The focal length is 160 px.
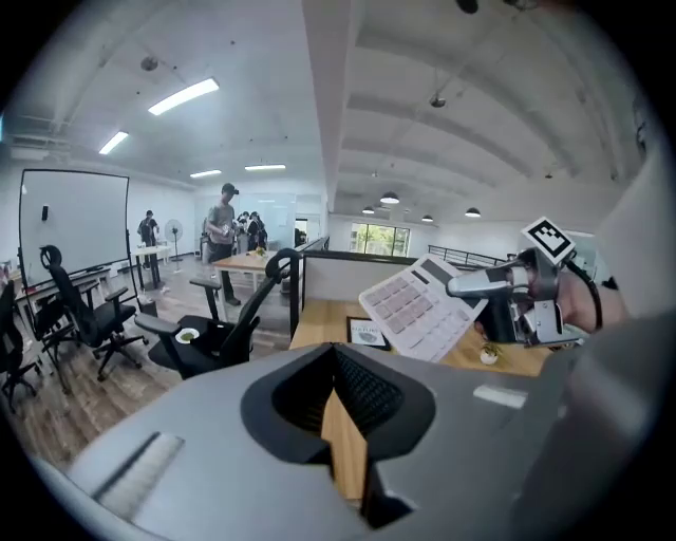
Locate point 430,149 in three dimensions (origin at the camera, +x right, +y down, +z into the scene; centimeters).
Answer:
(265.9, -333.3, 339.9)

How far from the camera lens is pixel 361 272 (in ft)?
2.85

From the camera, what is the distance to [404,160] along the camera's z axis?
4.21 m

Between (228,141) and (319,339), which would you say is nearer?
(319,339)

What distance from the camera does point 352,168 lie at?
206.82 inches

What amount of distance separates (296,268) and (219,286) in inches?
25.13

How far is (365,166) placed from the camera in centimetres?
497.4

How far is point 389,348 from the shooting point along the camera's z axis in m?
0.51

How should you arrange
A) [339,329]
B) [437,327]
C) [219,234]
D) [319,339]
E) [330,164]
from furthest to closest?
[330,164] → [219,234] → [339,329] → [319,339] → [437,327]

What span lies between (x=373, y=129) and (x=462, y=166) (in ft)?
10.16

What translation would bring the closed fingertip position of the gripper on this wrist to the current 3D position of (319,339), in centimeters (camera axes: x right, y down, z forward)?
(-6.1, 20.0, 43.6)

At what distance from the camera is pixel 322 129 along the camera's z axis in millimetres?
1293

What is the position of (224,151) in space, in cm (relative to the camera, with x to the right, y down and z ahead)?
(-352.0, -379.6, 381.1)

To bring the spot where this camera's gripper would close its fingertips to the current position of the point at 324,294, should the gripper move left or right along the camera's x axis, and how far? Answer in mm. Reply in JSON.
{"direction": "left", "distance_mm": 62}

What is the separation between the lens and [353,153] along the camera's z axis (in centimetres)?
427.0

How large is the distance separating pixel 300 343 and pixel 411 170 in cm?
628.6

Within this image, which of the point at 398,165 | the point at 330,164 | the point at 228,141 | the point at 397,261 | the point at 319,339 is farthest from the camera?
the point at 398,165

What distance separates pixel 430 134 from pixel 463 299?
478.0cm

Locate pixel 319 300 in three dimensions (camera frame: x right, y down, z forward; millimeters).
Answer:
(-82, 173, 876)

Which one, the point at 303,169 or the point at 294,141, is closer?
the point at 294,141

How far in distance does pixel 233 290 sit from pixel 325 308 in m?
2.64

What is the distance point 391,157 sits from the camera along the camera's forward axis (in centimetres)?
422.2

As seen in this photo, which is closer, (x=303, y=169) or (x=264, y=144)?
(x=264, y=144)

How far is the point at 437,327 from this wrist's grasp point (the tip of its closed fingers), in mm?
122

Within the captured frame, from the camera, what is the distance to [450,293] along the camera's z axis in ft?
0.57

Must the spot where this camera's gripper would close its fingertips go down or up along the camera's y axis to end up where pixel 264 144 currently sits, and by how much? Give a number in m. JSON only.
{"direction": "up", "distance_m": 3.741}

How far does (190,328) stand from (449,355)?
4.808 ft
